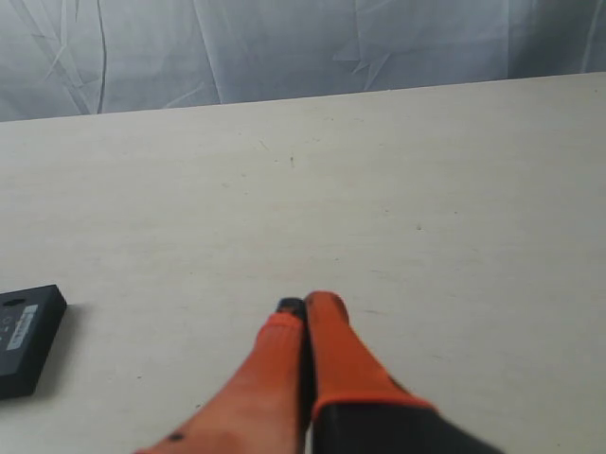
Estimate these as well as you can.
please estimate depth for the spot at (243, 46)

766 mm

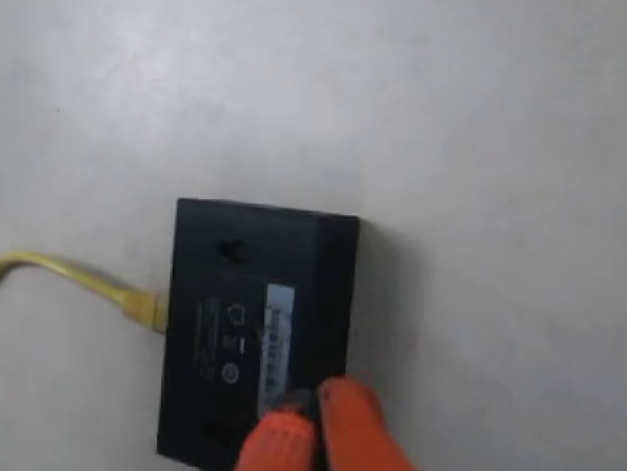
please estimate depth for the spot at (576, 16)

180 mm

